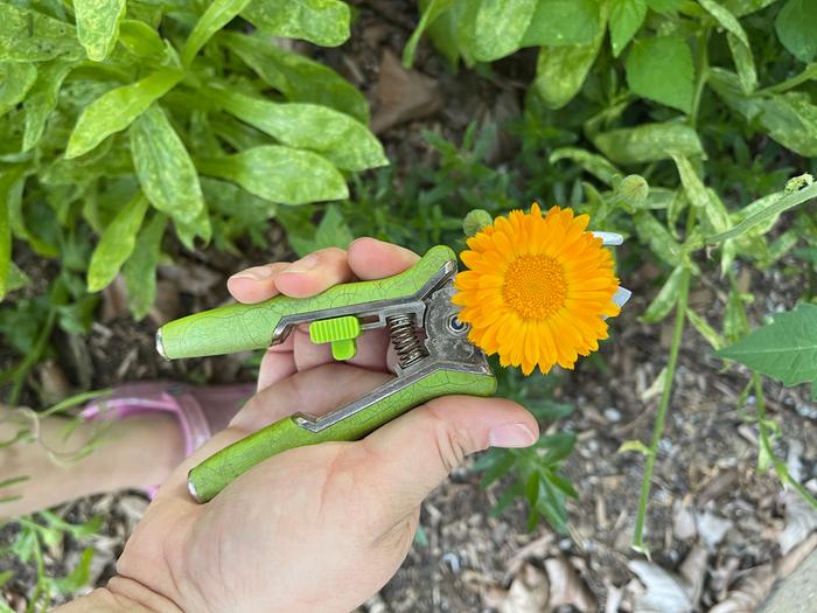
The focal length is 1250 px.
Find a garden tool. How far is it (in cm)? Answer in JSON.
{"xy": [342, 327], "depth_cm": 43.3}
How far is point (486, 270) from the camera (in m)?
0.406
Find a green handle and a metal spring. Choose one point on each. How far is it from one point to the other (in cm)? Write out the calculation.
Green handle: pixel (337, 431), depth ≈ 45.0 cm
Metal spring: pixel (405, 340), depth ≈ 44.1 cm
Offset in the image plane ≈ 4.1 cm
Depth offset = 45.0 - 44.1 = 0.9 cm
Total distance = √(offset in the image plane² + depth offset²) = √(4.1² + 0.9²) = 4.2 cm
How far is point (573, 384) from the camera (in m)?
0.643
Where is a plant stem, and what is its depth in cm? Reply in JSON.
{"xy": [661, 409], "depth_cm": 52.4}
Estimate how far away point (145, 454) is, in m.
0.673
